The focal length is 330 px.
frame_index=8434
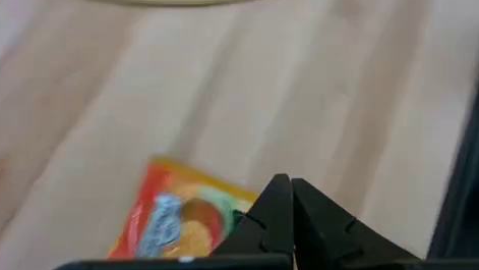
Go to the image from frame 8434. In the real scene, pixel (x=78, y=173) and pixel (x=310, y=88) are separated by 18 cm, point to point.
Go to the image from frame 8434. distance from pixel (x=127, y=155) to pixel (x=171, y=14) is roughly 10 cm
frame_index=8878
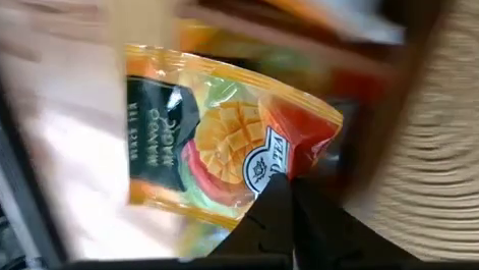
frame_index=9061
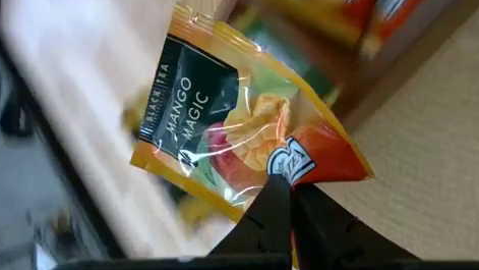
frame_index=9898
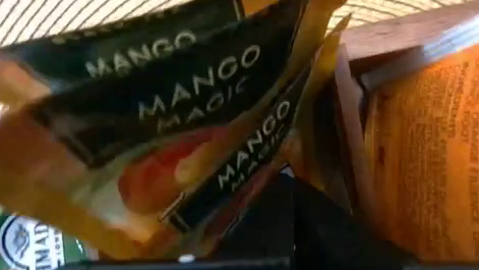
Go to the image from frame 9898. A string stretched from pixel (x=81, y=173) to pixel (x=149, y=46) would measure 3 cm.
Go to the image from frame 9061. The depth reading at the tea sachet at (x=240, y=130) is 11 cm.
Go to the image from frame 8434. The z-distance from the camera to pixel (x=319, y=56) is 27 cm.
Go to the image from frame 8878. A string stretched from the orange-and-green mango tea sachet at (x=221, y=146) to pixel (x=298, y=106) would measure 3 cm.
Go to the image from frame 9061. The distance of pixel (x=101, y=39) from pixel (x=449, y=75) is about 29 cm.
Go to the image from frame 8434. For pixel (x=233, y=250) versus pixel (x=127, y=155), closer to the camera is pixel (x=233, y=250).
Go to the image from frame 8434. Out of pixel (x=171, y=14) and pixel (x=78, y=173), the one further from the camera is pixel (x=171, y=14).
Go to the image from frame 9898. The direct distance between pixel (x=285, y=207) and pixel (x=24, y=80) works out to 6 cm.
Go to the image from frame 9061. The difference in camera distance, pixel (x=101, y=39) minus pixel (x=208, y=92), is 20 cm.
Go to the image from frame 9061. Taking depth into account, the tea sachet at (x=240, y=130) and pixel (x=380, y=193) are 11 cm apart.
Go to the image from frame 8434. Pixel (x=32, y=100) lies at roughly 19 cm from the camera.
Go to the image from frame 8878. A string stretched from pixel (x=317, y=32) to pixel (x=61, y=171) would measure 32 cm.
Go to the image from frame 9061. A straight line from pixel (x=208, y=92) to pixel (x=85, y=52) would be 27 cm long.
